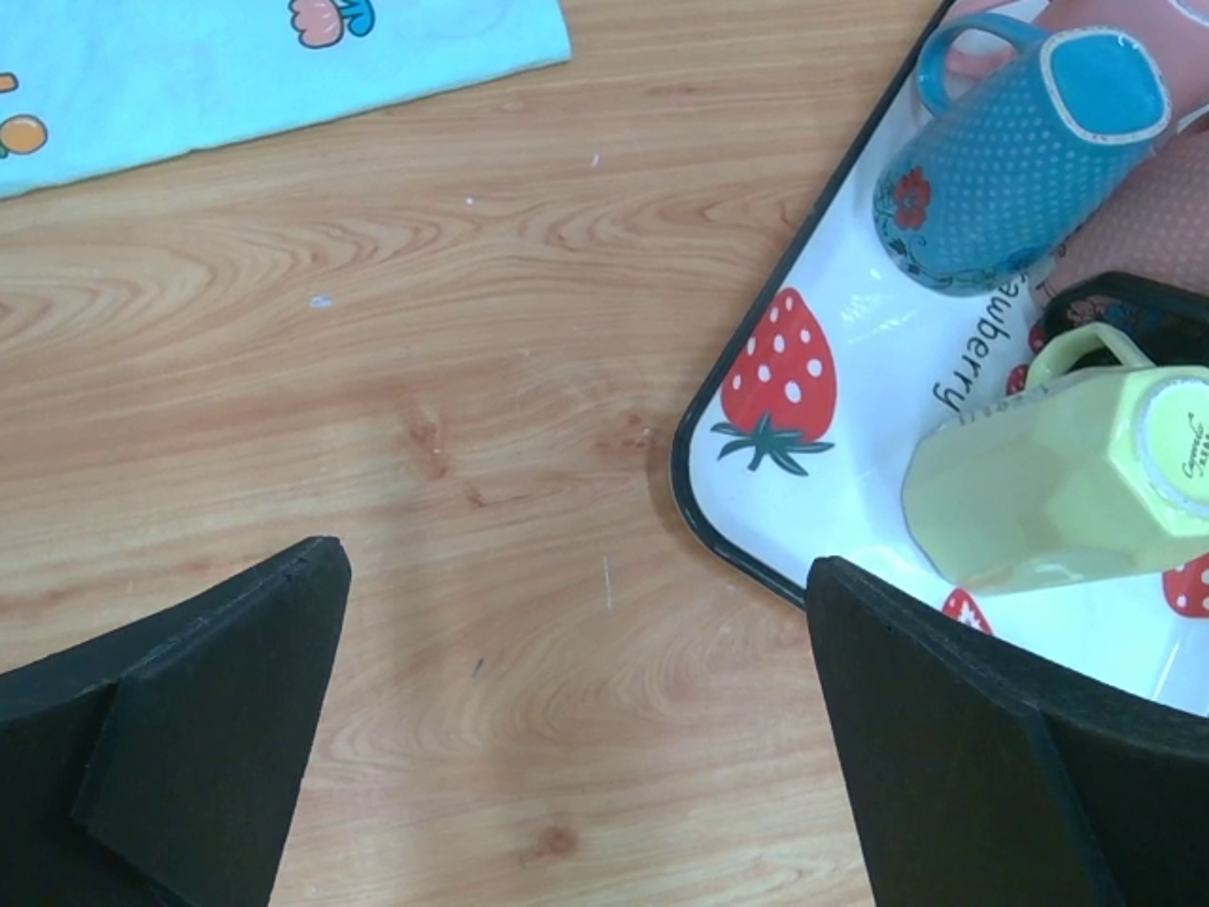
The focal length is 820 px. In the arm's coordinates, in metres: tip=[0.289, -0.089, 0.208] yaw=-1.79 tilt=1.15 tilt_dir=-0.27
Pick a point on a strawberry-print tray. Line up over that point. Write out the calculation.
Strawberry-print tray: at (862, 358)
Going straight down, the gripper lands at: (520, 632)
Offset right in the picture ≈ 0.155 m
Offset up in the picture ≈ 0.129 m
Picture right, in the arm's axes = (cos(yaw), sin(yaw)) = (cos(-1.79), sin(-1.79)) = (-0.217, -0.976)
Picture up, in the arm's axes = (-sin(yaw), cos(yaw)) = (0.976, -0.217)
Move = offset right * picture right + offset up * picture up = 0.155 * (-0.217, -0.976) + 0.129 * (0.976, -0.217) = (0.092, -0.179) m
Target = tip + move = (0.289, -0.089) + (0.092, -0.179) = (0.381, -0.268) m
Length of the move = sqrt(0.092^2 + (-0.179)^2) = 0.201 m
Already lined up (within 0.02 m)? 0.201 >= 0.02, so no
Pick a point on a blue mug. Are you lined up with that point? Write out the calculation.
Blue mug: at (1028, 146)
Going straight down, the gripper lands at: (520, 632)
Offset right in the picture ≈ 0.184 m
Offset up in the picture ≈ 0.180 m
Picture right, in the arm's axes = (cos(yaw), sin(yaw)) = (cos(-1.79), sin(-1.79)) = (-0.217, -0.976)
Picture up, in the arm's axes = (-sin(yaw), cos(yaw)) = (0.976, -0.217)
Move = offset right * picture right + offset up * picture up = 0.184 * (-0.217, -0.976) + 0.180 * (0.976, -0.217) = (0.136, -0.219) m
Target = tip + move = (0.289, -0.089) + (0.136, -0.219) = (0.425, -0.308) m
Length of the move = sqrt(0.136^2 + (-0.219)^2) = 0.258 m
Lined up (within 0.02 m)? 0.258 >= 0.02, so no
